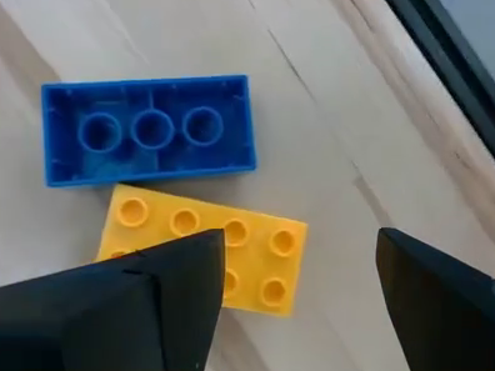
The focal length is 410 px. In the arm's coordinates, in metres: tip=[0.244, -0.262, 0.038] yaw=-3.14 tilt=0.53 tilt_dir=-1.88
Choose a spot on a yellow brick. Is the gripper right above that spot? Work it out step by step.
Yellow brick: pixel (235, 249)
Going straight down, the gripper lands at: (285, 246)
Error right in the picture: about -0.016 m
Error up in the picture: about -0.001 m
Picture right, in the arm's axes = (cos(yaw), sin(yaw)) = (cos(-3.14), sin(-3.14)) = (-1.000, -0.002)
Picture up, in the arm's axes = (-sin(yaw), cos(yaw)) = (0.002, -1.000)
Move = error right * picture right + error up * picture up = -0.016 * (-1.000, -0.002) + (-0.001) * (0.002, -1.000) = (0.016, 0.001) m
Goal = tip + move = (0.244, -0.262) + (0.016, 0.001) = (0.260, -0.261) m
Distance to move = sqrt(0.016^2 + 0.001^2) = 0.016 m
Lined up (within 0.02 m)? 0.016 < 0.02, so yes
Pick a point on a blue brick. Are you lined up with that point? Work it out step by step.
Blue brick: pixel (149, 130)
Going straight down, the gripper lands at: (285, 246)
Error right in the picture: about -0.044 m
Error up in the picture: about 0.037 m
Picture right, in the arm's axes = (cos(yaw), sin(yaw)) = (cos(-3.14), sin(-3.14)) = (-1.000, -0.002)
Picture up, in the arm's axes = (-sin(yaw), cos(yaw)) = (0.002, -1.000)
Move = error right * picture right + error up * picture up = -0.044 * (-1.000, -0.002) + 0.037 * (0.002, -1.000) = (0.044, -0.037) m
Goal = tip + move = (0.244, -0.262) + (0.044, -0.037) = (0.288, -0.299) m
Distance to move = sqrt(0.044^2 + (-0.037)^2) = 0.057 m
Lined up (within 0.02 m)? 0.057 >= 0.02, so no
